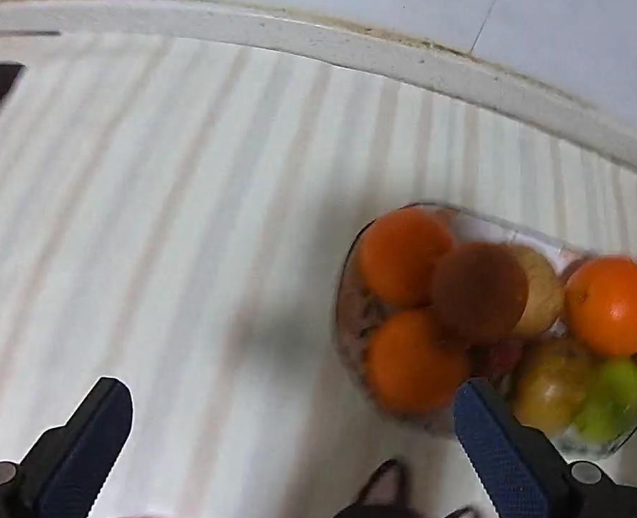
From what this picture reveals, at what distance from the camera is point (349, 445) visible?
0.847 ft

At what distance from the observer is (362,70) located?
38.6cm

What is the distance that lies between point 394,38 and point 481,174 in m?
0.14

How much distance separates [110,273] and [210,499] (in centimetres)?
16.7

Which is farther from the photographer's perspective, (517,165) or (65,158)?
(517,165)

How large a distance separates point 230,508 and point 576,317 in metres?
0.26

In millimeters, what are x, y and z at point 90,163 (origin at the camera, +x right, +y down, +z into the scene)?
(-184, -79, 315)

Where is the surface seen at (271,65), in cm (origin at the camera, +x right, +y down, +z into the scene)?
(-4.2, -17.9, 37.6)

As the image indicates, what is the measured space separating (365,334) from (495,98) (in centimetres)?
26.7

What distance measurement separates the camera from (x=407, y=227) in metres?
0.25

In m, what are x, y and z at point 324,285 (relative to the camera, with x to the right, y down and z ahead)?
(0.004, 0.018, 0.299)

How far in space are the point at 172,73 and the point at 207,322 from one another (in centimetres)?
23.6

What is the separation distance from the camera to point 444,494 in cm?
25.0

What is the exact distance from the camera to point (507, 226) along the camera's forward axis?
304 millimetres

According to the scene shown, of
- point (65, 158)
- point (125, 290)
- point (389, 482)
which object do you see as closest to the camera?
point (389, 482)

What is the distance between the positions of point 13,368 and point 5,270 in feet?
0.25

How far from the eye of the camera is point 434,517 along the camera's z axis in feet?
0.80

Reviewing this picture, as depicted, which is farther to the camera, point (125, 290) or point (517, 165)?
point (517, 165)

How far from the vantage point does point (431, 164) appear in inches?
13.85

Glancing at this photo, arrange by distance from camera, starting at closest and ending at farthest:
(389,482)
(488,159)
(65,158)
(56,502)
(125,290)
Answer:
(56,502)
(389,482)
(125,290)
(65,158)
(488,159)

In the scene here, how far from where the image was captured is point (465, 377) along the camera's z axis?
9.27 inches

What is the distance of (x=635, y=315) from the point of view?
0.24 m

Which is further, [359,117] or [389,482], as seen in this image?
[359,117]
